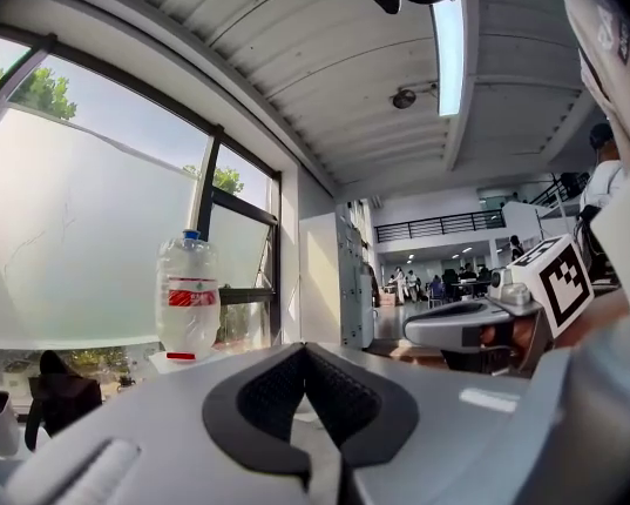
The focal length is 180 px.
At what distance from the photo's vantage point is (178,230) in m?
1.043

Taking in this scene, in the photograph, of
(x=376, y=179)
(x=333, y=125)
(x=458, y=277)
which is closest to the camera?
(x=333, y=125)

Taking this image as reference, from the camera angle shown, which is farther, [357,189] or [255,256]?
[357,189]

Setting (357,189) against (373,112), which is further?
(357,189)

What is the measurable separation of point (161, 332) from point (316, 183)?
8.015ft

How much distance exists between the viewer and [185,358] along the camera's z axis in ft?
1.584

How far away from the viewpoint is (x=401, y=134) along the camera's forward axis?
1.863m

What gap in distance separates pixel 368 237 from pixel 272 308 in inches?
178.28

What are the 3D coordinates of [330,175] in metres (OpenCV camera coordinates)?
(0.255, -1.253, 2.764)

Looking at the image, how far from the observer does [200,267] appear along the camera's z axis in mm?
569

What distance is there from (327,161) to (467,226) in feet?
20.050

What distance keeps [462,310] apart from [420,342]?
69 mm

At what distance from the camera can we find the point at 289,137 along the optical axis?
1709 millimetres

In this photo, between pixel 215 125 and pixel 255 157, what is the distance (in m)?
0.570

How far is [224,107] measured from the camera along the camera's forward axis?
1.129 m

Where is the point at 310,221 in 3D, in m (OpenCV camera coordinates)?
(-0.047, -0.320, 1.797)

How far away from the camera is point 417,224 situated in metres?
5.882

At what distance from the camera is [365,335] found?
2180 millimetres

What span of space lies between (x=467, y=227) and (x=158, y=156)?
7.991m

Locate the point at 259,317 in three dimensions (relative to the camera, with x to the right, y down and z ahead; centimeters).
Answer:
(-61.3, 73.1, 185.0)

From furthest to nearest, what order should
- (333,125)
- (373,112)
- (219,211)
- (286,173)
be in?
(286,173)
(333,125)
(373,112)
(219,211)

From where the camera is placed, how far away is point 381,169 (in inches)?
102.45

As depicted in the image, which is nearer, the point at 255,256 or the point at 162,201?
the point at 162,201
